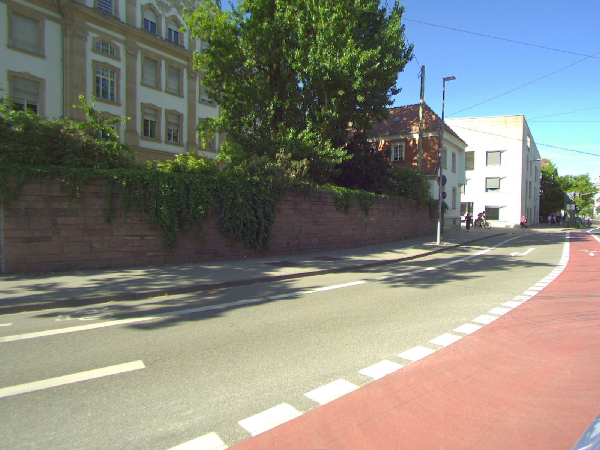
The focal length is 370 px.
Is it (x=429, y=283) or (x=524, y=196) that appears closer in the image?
(x=429, y=283)

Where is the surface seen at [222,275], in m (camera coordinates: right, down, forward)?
(-1.91, 1.20, 9.31)

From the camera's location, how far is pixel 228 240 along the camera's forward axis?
38.4 ft

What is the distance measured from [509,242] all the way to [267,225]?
15675 mm

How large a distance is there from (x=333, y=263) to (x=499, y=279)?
15.4 feet

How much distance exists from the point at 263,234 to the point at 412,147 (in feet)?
71.0

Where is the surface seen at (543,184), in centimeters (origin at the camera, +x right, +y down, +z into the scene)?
(4917, -787, 7249)

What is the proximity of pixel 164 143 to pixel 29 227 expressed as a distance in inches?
1014

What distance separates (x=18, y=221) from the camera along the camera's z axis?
8968mm

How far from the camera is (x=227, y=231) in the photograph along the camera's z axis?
11.5 meters

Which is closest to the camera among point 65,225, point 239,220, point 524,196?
point 65,225

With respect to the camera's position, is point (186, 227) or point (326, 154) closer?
point (186, 227)

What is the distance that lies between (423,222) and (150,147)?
76.0ft

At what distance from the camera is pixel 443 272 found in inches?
412

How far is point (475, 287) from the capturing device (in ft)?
26.8

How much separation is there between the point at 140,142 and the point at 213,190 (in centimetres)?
2351

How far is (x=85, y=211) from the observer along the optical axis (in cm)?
960

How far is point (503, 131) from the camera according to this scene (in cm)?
4573

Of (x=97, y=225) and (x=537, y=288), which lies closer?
(x=537, y=288)

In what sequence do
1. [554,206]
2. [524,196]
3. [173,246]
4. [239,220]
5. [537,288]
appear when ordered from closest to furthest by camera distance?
[537,288], [173,246], [239,220], [524,196], [554,206]

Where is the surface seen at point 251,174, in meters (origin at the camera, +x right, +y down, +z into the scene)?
(-1.58, -1.61, 12.44)

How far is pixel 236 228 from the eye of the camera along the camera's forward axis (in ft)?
38.3

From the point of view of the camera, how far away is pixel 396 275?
10062 mm
